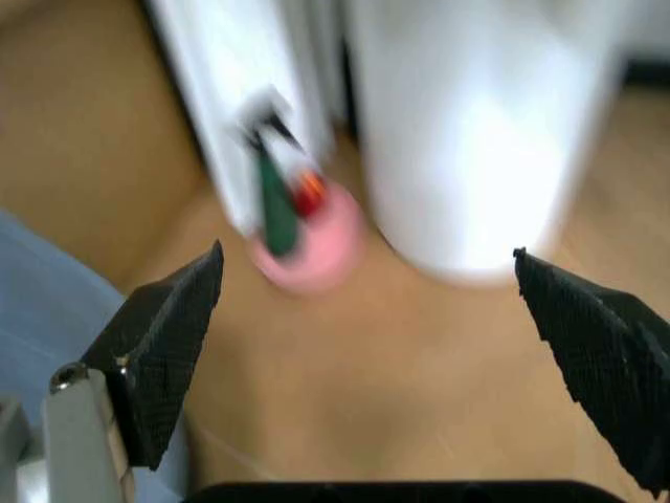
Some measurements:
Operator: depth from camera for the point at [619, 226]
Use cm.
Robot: Somewhere near 56.0 cm.
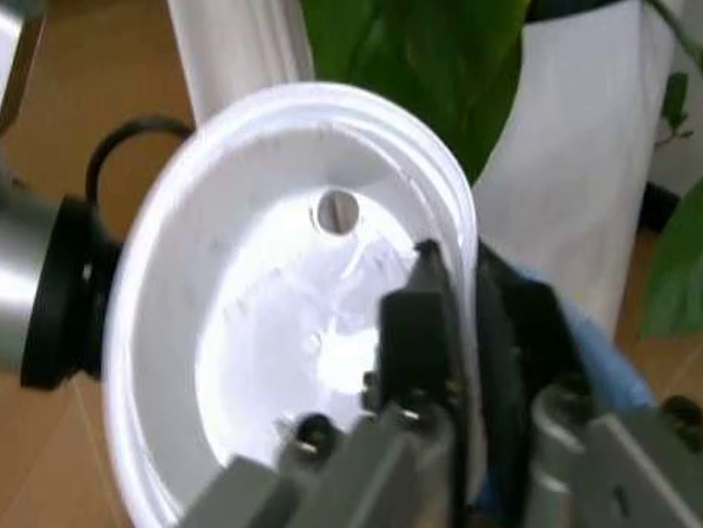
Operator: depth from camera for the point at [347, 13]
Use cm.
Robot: Somewhere near 32.4 cm.
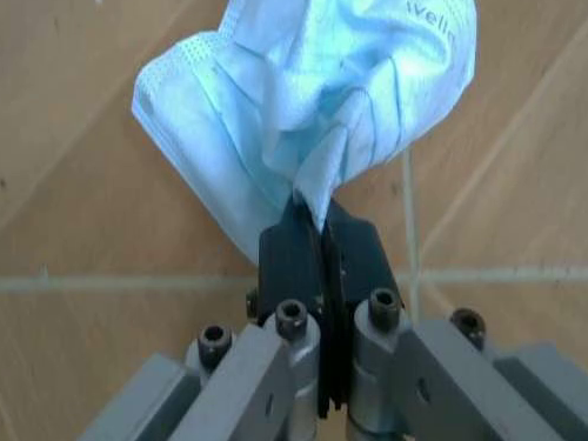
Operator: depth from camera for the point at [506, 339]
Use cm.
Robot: Somewhere near 14.8 cm.
